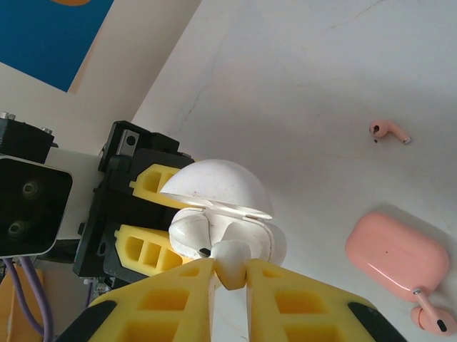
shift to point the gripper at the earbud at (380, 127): 11.8 centimetres to the right, 0.5 centimetres up
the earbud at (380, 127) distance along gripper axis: 14.4 centimetres
